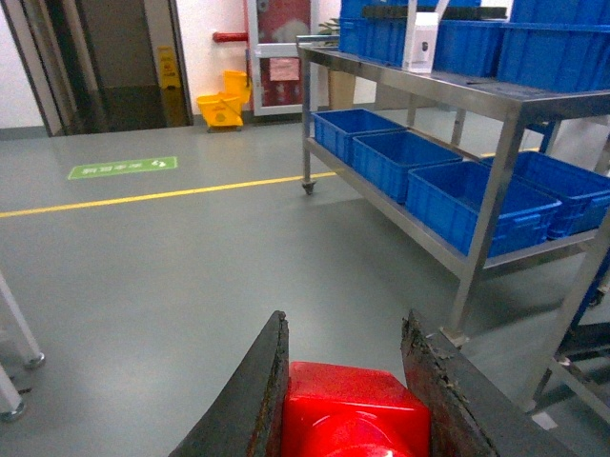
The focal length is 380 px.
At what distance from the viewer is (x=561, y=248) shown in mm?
1302

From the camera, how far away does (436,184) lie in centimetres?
156.3

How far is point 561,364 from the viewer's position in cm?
101.7

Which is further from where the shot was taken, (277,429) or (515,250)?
(515,250)

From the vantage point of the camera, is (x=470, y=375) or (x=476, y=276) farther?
(x=476, y=276)

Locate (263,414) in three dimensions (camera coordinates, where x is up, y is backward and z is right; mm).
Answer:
(-32, -69, -8)

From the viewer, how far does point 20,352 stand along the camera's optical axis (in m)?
1.278

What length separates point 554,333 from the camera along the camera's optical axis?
1.014 m

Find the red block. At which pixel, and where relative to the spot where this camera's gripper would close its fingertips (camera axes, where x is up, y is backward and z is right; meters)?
(353, 410), offset (-0.013, 0.023, 0.000)

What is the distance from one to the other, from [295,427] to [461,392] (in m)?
0.034

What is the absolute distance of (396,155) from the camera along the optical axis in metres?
1.991

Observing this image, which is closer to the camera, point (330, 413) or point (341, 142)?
point (330, 413)

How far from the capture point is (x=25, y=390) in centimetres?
124.5

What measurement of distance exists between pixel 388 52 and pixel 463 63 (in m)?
0.365

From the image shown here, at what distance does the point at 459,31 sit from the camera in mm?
1354

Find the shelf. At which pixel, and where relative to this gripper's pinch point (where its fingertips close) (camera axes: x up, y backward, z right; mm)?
(496, 100), offset (376, -872, 465)

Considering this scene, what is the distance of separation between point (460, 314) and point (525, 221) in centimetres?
36.1

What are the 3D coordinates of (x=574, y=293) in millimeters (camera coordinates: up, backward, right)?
(-138, -943, 653)

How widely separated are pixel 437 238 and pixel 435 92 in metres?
0.484
